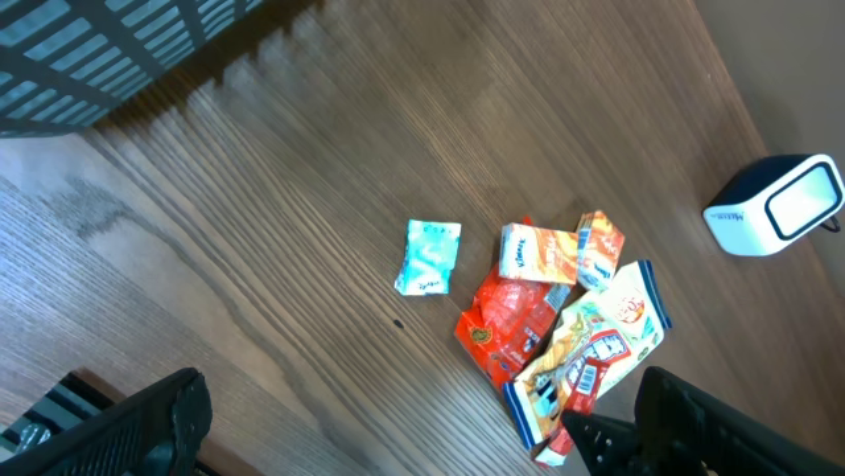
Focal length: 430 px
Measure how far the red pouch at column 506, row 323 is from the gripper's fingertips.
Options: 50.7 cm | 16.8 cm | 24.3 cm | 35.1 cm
35.1 cm
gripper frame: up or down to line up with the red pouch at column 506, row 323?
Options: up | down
down
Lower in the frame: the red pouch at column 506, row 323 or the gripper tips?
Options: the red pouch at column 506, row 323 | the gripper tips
the gripper tips
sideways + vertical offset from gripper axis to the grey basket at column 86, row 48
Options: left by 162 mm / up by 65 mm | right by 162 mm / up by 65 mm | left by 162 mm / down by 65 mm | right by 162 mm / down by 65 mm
left by 162 mm / up by 65 mm
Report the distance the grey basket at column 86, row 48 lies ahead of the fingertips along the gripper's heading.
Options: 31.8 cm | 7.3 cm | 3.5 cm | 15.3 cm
15.3 cm
